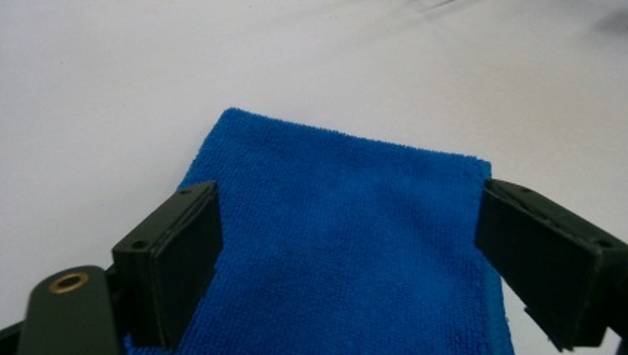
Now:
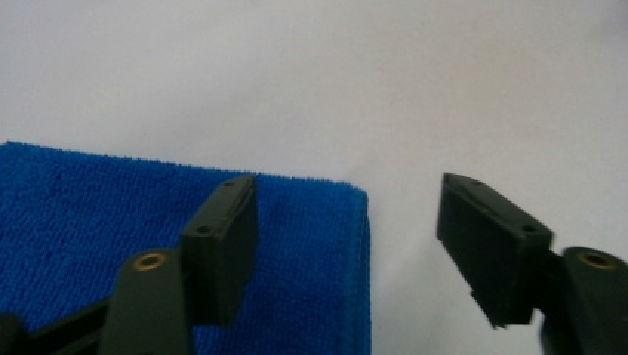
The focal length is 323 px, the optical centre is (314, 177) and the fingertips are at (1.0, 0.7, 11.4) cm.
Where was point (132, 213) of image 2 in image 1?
[318, 163]
